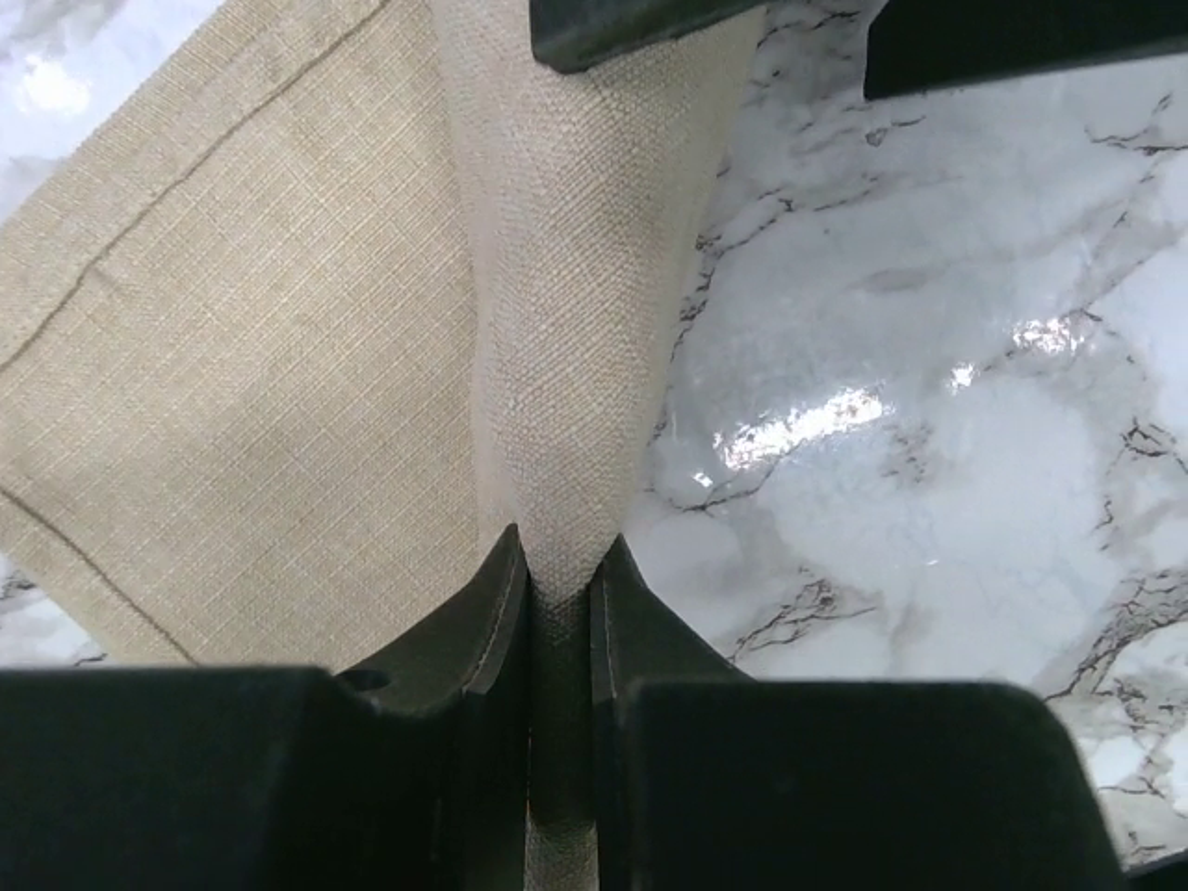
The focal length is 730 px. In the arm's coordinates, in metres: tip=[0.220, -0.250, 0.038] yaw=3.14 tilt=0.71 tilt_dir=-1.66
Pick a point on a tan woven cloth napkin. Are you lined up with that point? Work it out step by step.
Tan woven cloth napkin: at (340, 305)
Where the gripper would land if it went straight down: (567, 545)
Offset right in the image ≈ -0.049 m
Offset up in the image ≈ 0.049 m
Image right, in the arm's axes = (cos(yaw), sin(yaw)) = (cos(3.14), sin(3.14)) = (-1.000, 0.002)
Image up, in the arm's axes = (-sin(yaw), cos(yaw)) = (-0.002, -1.000)
Move = offset right * image right + offset up * image up = -0.049 * (-1.000, 0.002) + 0.049 * (-0.002, -1.000) = (0.049, -0.049) m
Target = tip + move = (0.220, -0.250) + (0.049, -0.049) = (0.269, -0.299) m
Length of the move = sqrt(0.049^2 + (-0.049)^2) = 0.069 m
Lined up (within 0.02 m)? 0.069 >= 0.02, so no
